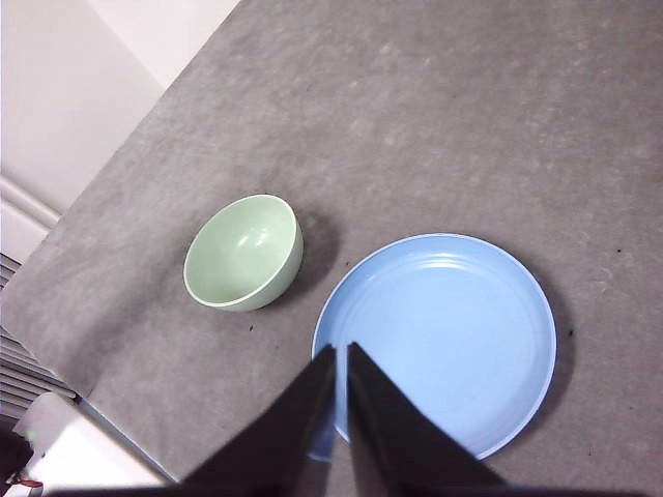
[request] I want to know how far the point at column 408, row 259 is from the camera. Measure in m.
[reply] Roughly 0.440 m from the viewpoint.
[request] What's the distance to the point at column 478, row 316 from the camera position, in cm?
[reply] About 39.6 cm from the camera.
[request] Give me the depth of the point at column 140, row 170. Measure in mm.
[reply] Depth: 754 mm.
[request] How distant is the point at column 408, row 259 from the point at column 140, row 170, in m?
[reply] ~0.515 m
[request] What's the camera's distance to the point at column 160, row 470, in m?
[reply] Around 0.449 m.
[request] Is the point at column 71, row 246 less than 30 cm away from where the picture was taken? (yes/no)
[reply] No
